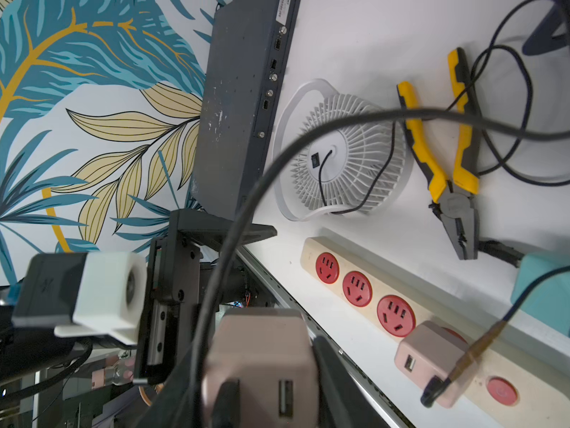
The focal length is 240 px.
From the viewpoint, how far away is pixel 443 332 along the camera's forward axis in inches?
8.47

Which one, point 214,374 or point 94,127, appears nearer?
point 214,374

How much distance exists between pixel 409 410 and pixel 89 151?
0.713 metres

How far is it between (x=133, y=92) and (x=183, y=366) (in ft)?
2.106

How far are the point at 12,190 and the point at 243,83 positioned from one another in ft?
1.747

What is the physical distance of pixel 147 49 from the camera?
51.8 centimetres

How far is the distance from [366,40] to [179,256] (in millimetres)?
327

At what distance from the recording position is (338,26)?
34.5 centimetres

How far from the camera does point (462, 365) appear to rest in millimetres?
169

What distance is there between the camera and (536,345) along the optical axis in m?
0.206

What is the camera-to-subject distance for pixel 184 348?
18.1 cm

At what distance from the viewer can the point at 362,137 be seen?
24.6cm

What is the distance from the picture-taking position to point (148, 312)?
0.545 ft

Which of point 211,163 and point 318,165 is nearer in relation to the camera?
point 318,165

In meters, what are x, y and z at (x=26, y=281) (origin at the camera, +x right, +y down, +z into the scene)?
(-0.120, 0.029, 0.099)

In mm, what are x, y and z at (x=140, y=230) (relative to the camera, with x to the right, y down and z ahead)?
(-412, 44, 643)

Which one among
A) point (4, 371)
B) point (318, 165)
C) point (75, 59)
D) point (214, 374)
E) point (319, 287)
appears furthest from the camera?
point (75, 59)

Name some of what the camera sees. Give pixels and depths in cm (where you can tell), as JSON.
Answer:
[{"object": "white fan", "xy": [348, 156], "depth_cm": 25.5}, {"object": "cream power strip", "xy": [544, 404]}, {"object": "pink charger", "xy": [430, 356], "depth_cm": 18.8}]
